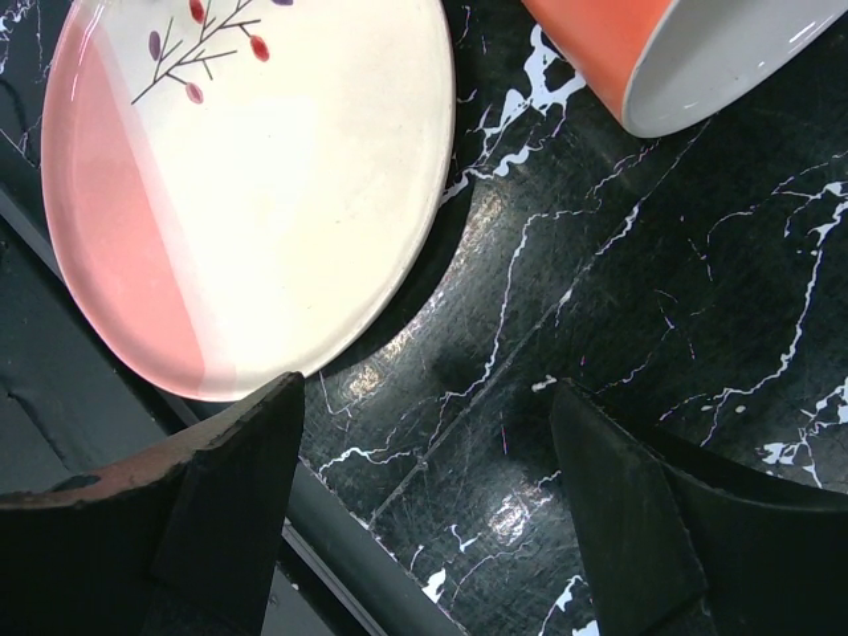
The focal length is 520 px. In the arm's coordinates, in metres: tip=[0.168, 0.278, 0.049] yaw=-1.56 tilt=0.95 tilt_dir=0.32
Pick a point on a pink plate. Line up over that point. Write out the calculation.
Pink plate: at (245, 153)
Going straight down, the gripper lands at: (467, 380)
Error right in the picture ~ -0.089 m
Error up in the picture ~ 0.090 m
Picture right, in the arm's axes = (cos(yaw), sin(yaw)) = (cos(-1.56), sin(-1.56)) = (0.011, -1.000)
Picture up, in the arm's axes = (-sin(yaw), cos(yaw)) = (1.000, 0.011)
Move = error right * picture right + error up * picture up = -0.089 * (0.011, -1.000) + 0.090 * (1.000, 0.011) = (0.089, 0.090) m
Goal = tip + move = (0.168, 0.278) + (0.089, 0.090) = (0.257, 0.368) m
Length of the move = sqrt(0.089**2 + 0.090**2) = 0.127 m
Already lined up (within 0.02 m)? 0.127 >= 0.02, so no
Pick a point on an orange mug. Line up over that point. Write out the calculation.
Orange mug: at (693, 43)
Going straight down, the gripper lands at: (467, 380)
Error right in the picture ~ 0.072 m
Error up in the picture ~ 0.092 m
Picture right, in the arm's axes = (cos(yaw), sin(yaw)) = (cos(-1.56), sin(-1.56)) = (0.011, -1.000)
Picture up, in the arm's axes = (-sin(yaw), cos(yaw)) = (1.000, 0.011)
Move = error right * picture right + error up * picture up = 0.072 * (0.011, -1.000) + 0.092 * (1.000, 0.011) = (0.093, -0.071) m
Goal = tip + move = (0.168, 0.278) + (0.093, -0.071) = (0.261, 0.207) m
Length of the move = sqrt(0.093**2 + (-0.071)**2) = 0.117 m
Already lined up (within 0.02 m)? 0.117 >= 0.02, so no
